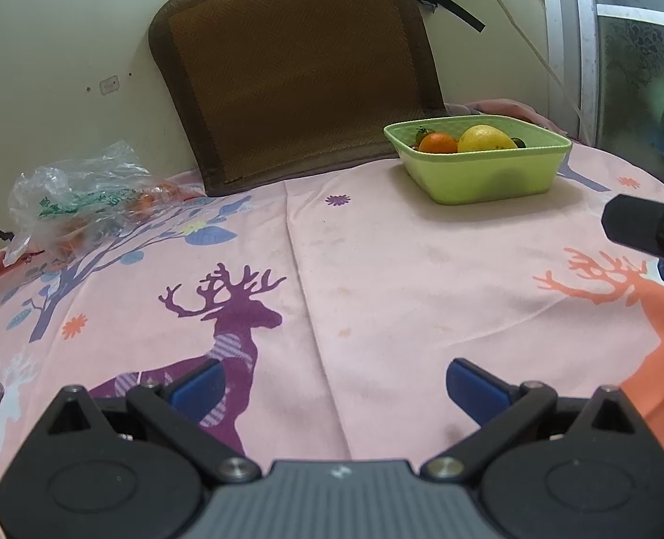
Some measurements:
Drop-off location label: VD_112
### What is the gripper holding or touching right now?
The gripper isn't holding anything; its jaws are open and empty.

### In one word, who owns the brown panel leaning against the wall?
Unknown

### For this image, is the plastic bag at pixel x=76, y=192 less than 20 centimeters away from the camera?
no

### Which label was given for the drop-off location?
VD_112

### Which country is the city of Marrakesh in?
Marrakesh is in Morocco.

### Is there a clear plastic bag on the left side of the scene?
Yes, a crumpled see-through bag is lying on the left.

